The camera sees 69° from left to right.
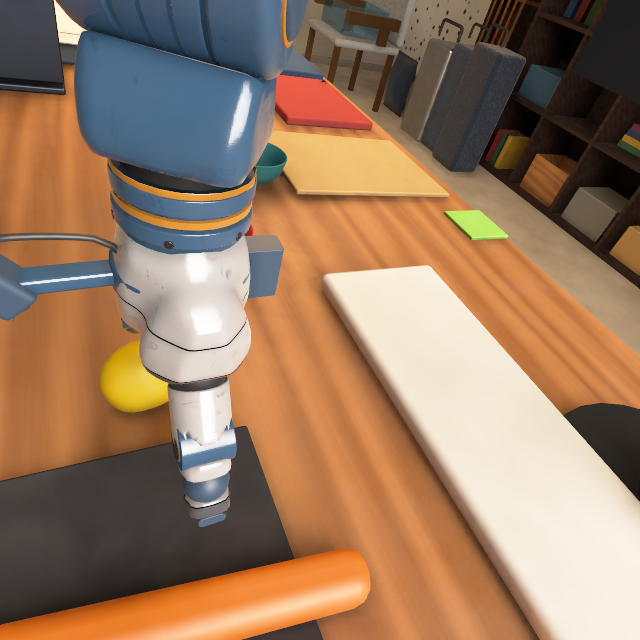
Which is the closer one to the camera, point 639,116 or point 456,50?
point 639,116

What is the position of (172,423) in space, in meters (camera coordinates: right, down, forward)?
(-0.071, 0.050, 0.221)

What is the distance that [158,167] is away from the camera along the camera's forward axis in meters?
0.162

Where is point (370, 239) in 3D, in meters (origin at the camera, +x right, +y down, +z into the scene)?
(0.072, -0.115, 0.659)

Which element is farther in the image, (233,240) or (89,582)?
(89,582)

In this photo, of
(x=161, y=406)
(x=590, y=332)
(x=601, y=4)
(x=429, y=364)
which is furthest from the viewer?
(x=601, y=4)

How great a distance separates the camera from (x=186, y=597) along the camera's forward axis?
10.16 inches

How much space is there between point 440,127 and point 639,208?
50.83 inches

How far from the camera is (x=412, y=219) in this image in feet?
2.408

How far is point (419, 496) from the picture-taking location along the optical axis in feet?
1.230

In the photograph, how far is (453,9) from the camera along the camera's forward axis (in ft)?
12.574

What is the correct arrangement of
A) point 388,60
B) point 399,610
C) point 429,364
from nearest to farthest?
point 399,610
point 429,364
point 388,60

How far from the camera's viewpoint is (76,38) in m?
0.958

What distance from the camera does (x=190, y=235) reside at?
182 mm

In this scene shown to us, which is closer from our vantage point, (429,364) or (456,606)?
(456,606)

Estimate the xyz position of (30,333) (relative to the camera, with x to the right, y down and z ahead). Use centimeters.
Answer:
(-25.5, 1.2, 40.7)

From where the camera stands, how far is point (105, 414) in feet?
1.200

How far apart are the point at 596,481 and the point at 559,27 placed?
3315mm

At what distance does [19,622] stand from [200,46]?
0.284 meters

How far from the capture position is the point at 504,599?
1.081 feet

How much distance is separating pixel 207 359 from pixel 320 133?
82.0 cm

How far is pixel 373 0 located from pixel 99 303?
151.86 inches

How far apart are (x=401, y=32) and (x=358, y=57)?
1.774 feet
